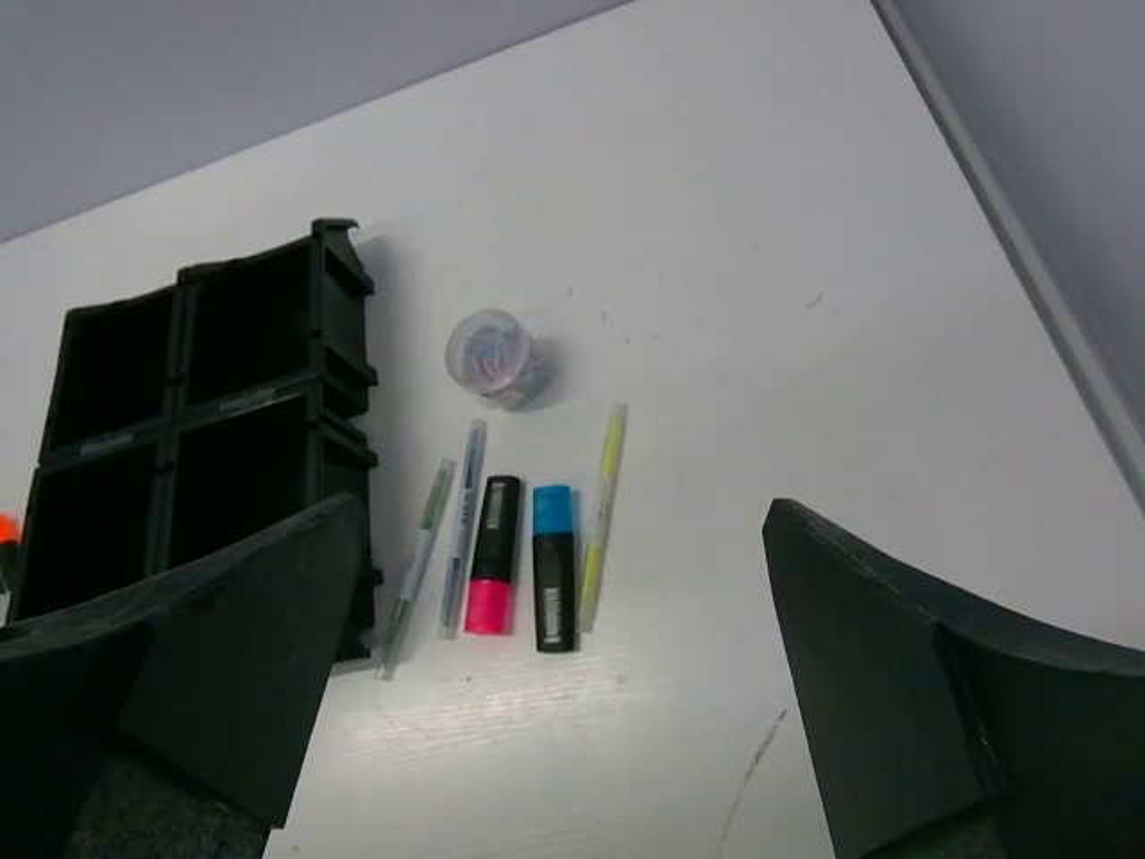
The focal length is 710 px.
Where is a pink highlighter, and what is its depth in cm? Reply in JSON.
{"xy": [494, 555], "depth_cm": 45.6}
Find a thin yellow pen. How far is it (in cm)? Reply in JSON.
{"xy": [614, 439], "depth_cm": 47.7}
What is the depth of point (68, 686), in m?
0.07
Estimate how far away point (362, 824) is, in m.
0.43
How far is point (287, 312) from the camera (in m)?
0.61
